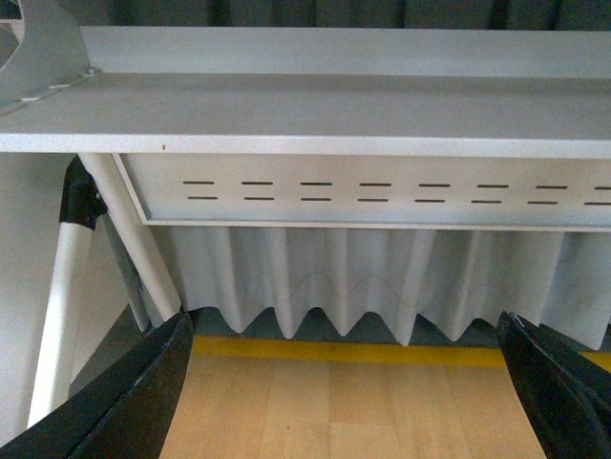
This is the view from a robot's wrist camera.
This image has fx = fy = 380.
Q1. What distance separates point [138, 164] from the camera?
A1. 508 millimeters

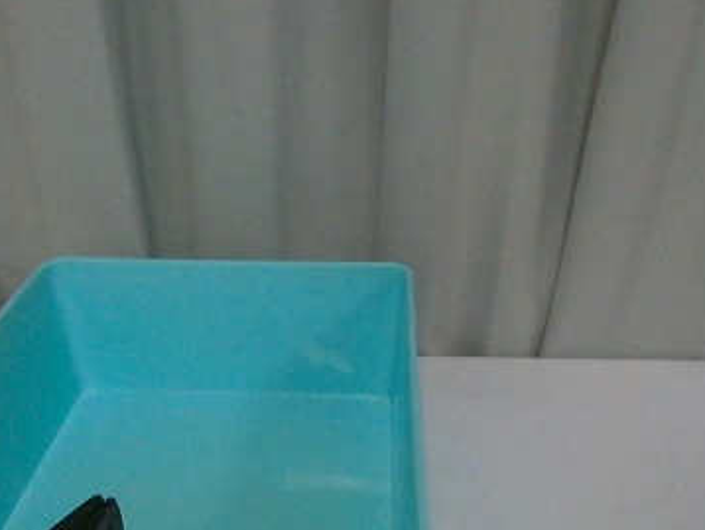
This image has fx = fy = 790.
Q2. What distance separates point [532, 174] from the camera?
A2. 528 millimeters

